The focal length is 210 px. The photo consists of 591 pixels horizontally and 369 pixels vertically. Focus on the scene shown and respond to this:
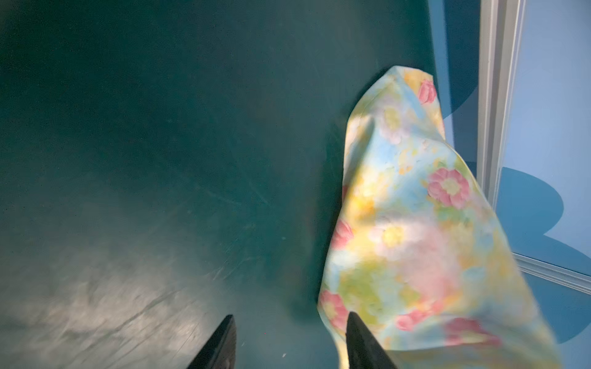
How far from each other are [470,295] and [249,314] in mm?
228

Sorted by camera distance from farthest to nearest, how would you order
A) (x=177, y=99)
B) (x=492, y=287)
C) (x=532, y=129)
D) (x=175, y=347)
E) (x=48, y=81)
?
(x=532, y=129) → (x=492, y=287) → (x=175, y=347) → (x=177, y=99) → (x=48, y=81)

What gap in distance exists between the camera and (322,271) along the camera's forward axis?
0.855ft

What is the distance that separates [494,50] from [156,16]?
33.1cm

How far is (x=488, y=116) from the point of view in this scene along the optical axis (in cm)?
29.4

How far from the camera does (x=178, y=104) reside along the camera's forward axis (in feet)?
0.404

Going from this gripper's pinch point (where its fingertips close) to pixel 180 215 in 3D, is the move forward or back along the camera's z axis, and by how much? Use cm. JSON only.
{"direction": "forward", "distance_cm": 4.5}

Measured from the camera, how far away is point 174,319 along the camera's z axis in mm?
154

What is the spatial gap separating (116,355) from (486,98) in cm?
45.7

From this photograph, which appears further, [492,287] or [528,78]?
[528,78]

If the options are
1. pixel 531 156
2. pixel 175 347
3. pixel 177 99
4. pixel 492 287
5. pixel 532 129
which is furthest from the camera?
pixel 531 156

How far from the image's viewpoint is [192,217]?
0.144 meters

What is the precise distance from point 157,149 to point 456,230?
0.892 feet

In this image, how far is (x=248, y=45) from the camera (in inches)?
5.53

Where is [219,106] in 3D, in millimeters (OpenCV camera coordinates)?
(-49, -58, 138)

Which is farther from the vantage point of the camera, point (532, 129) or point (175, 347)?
point (532, 129)

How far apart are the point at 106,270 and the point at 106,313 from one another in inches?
1.06

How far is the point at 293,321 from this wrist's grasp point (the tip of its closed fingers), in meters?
0.177

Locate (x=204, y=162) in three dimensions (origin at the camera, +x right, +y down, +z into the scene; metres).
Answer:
(-0.060, -0.023, 0.140)

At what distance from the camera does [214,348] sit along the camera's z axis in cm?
7.1

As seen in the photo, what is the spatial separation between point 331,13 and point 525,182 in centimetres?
51.1

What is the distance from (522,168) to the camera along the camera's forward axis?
1.287 feet

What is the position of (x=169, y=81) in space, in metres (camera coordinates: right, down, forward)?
(-0.071, -0.063, 0.118)

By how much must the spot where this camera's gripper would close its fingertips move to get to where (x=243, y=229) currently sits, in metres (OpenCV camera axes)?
(-0.041, -0.026, 0.078)

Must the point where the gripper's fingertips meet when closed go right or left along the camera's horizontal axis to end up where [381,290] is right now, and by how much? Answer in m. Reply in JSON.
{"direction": "right", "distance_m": 0.093}

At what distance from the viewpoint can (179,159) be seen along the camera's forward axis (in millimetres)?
130

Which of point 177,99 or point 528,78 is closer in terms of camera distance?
point 177,99
